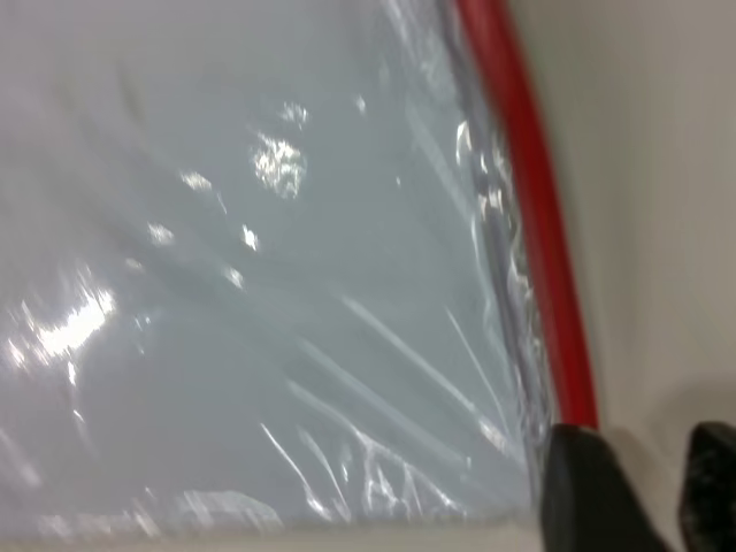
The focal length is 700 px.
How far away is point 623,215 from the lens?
0.17 m

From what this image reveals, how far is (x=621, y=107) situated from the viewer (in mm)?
173

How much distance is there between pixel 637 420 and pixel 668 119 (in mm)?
72

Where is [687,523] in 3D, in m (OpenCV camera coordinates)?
(0.059, 0.044, 0.127)

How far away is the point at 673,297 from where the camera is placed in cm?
16.5

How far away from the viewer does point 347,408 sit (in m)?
0.19

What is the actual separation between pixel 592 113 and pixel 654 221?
0.03 meters

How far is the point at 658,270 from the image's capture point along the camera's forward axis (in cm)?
16.7

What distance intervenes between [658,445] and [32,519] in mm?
183

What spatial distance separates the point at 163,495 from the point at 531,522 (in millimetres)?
104

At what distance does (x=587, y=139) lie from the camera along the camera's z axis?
175mm

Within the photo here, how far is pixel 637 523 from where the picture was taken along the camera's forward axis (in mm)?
91

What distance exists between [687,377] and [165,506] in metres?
0.14

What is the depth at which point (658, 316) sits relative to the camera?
0.17 m

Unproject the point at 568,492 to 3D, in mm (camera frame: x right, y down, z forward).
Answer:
(29, 30, 100)

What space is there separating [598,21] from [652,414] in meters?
0.10

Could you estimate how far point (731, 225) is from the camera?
0.16 meters

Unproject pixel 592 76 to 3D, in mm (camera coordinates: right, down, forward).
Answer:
(58, -51, 176)
